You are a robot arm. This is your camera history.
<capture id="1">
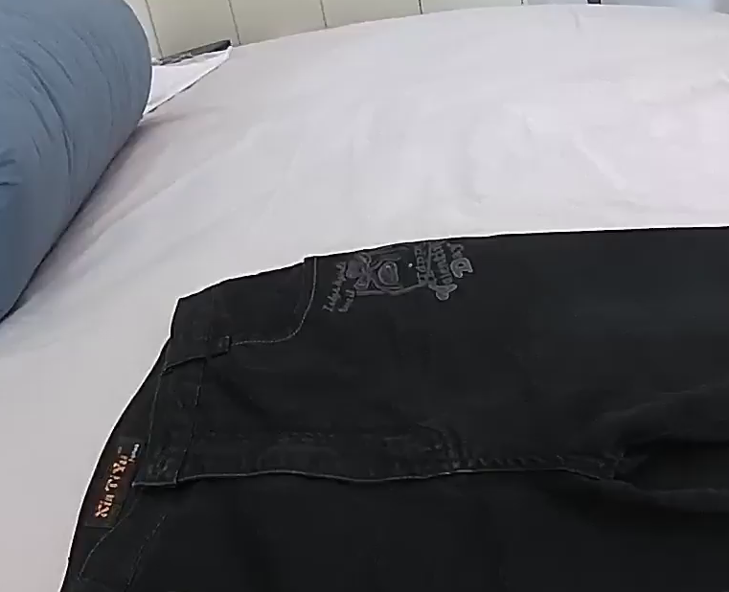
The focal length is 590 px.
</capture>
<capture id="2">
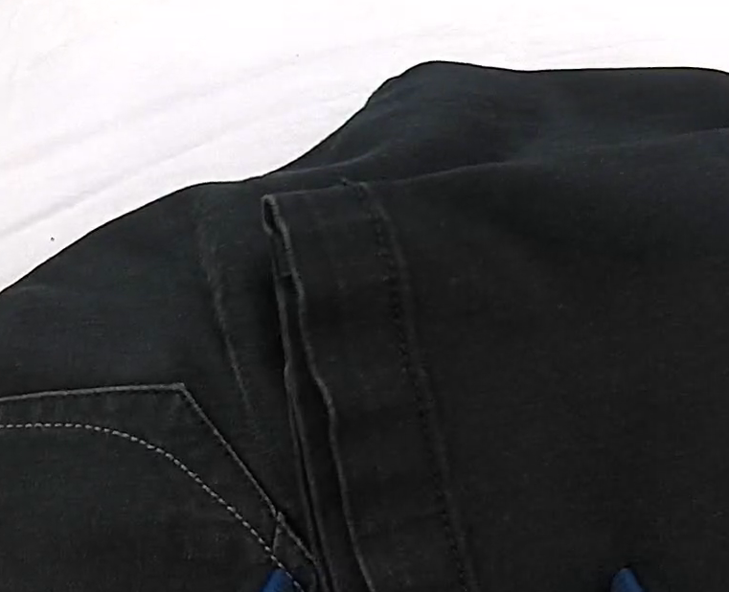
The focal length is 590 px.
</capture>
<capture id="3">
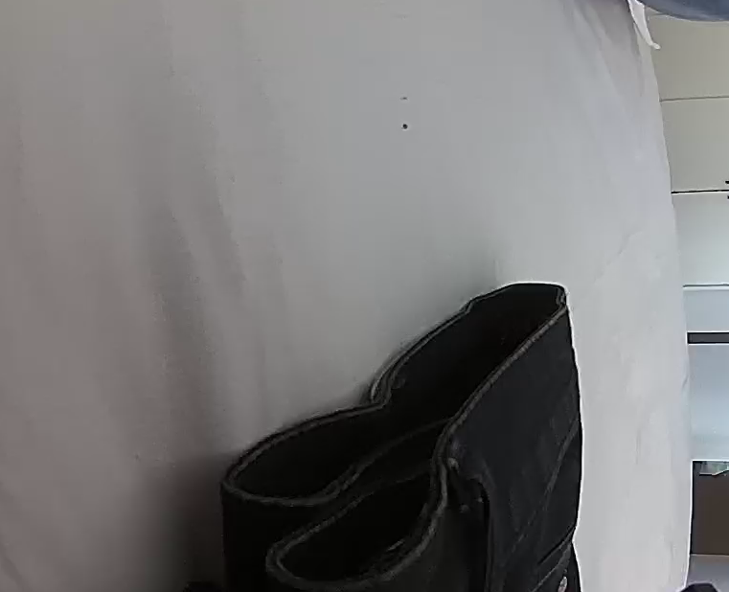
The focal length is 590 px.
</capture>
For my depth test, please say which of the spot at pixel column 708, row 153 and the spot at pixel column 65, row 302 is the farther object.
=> Farther: the spot at pixel column 708, row 153
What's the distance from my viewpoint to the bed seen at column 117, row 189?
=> 10.3 centimetres, roughly.
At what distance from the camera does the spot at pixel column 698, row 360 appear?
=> Roughly 332.9 centimetres.
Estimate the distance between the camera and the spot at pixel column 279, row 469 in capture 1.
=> It's about 28.3 centimetres away.
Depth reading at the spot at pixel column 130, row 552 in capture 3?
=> 9.4 centimetres from the camera.
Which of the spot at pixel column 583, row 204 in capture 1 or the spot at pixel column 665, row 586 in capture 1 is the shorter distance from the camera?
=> Should be the spot at pixel column 665, row 586 in capture 1.
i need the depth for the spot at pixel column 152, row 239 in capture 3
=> 10.9 centimetres from the camera.
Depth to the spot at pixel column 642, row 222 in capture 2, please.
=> Looks like 13.0 centimetres.
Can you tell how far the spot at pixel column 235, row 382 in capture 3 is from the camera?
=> It's roughly 12.3 centimetres from the lens.
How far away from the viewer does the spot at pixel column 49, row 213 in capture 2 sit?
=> 21.6 centimetres.
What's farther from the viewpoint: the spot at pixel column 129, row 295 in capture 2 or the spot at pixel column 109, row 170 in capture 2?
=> The spot at pixel column 109, row 170 in capture 2 is further away.
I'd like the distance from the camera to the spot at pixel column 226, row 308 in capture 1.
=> The spot at pixel column 226, row 308 in capture 1 sits about 40.4 centimetres away.
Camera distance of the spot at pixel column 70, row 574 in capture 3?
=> It's 8.3 centimetres away.
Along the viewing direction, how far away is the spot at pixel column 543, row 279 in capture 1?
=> The camera is 35.7 centimetres from the spot at pixel column 543, row 279 in capture 1.
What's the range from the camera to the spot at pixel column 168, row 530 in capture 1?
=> Around 26.9 centimetres.
